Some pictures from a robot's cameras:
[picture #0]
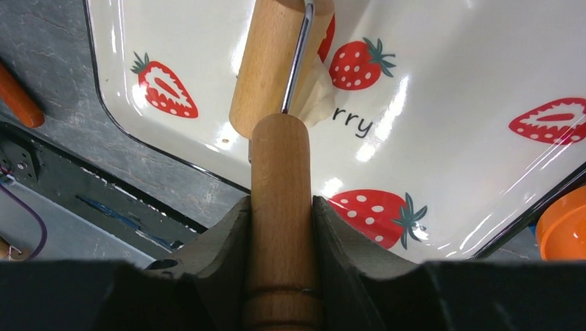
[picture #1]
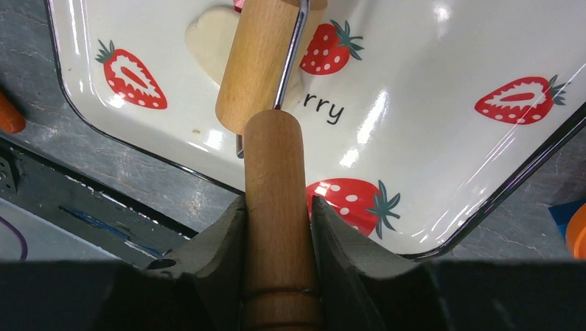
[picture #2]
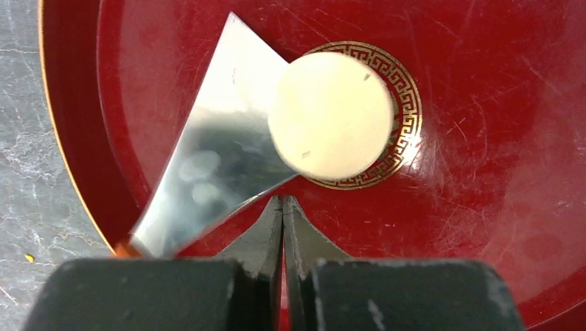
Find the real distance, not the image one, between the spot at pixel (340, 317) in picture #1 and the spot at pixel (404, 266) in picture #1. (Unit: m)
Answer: approx. 0.025 m
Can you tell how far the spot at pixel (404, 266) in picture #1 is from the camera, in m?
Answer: approx. 0.070 m
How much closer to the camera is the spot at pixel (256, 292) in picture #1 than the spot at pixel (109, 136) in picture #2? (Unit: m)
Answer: 0.082 m
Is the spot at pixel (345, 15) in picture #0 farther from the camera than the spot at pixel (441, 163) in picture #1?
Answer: no
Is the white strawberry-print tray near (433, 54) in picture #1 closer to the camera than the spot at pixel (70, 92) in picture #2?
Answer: no
